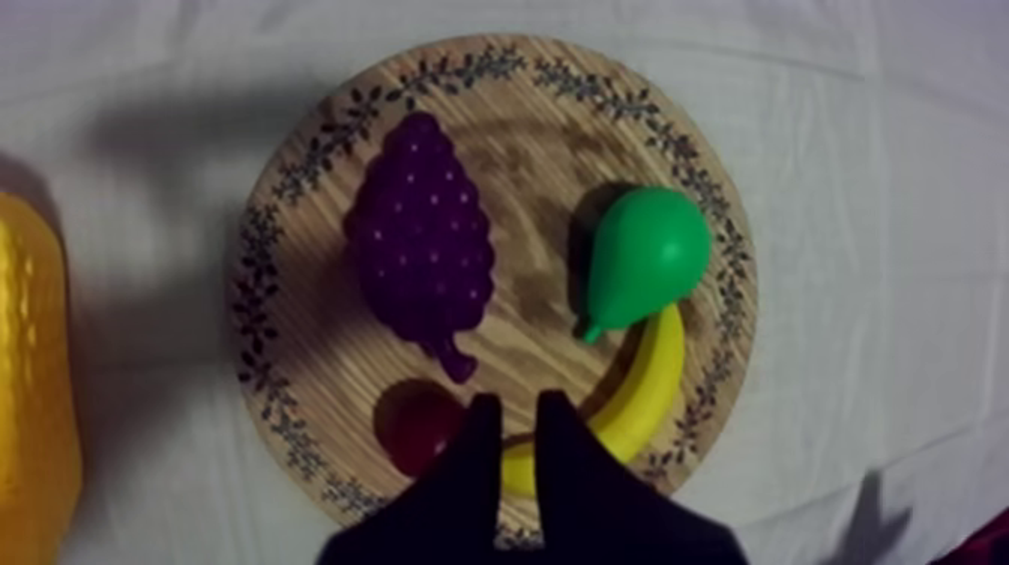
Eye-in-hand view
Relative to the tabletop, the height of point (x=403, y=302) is 4.8 centimeters.
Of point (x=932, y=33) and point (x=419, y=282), point (x=419, y=282) is higher.
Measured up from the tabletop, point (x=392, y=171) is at 3.9 centimeters.
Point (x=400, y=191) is 4.4 centimeters above the tabletop.
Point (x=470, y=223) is 4.6 centimeters above the tabletop.
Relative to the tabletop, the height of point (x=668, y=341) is 3.1 centimeters.
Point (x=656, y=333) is 2.6 centimeters above the tabletop.
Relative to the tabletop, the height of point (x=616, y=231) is 4.5 centimeters.
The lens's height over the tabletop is 32.8 centimeters.
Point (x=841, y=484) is 0.0 centimeters above the tabletop.
